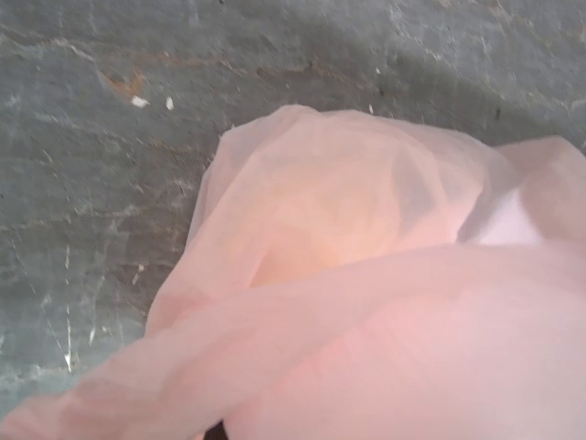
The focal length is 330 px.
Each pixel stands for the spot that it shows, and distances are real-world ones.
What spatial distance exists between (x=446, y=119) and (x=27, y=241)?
257mm

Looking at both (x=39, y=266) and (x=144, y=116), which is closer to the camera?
(x=39, y=266)

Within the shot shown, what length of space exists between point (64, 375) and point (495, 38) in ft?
1.134

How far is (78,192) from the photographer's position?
0.132 meters

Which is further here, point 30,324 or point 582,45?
point 582,45

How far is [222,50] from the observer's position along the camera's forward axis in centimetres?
16.7

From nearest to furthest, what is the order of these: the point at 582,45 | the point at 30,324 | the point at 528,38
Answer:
the point at 30,324
the point at 528,38
the point at 582,45

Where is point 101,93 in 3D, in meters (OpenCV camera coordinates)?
(-0.088, -0.054, 0.137)

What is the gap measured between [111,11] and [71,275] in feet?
0.375

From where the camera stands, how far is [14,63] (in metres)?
0.121

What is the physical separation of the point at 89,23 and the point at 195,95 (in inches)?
2.17

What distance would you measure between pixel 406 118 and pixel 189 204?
0.501 ft

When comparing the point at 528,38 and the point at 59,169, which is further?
the point at 528,38

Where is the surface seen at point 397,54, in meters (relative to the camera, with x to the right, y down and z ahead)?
(0.066, -0.100, 0.225)

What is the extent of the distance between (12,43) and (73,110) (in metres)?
0.034

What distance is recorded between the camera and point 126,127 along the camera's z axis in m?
0.143

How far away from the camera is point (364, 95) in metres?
0.211

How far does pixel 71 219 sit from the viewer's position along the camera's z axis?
13.0 cm

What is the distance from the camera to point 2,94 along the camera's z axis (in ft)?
0.390

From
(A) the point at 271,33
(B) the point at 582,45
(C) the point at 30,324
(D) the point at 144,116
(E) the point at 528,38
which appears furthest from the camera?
(B) the point at 582,45

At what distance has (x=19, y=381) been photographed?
119 mm

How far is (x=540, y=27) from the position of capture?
0.304 m

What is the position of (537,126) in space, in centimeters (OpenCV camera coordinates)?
(19.2, -7.0, 29.5)
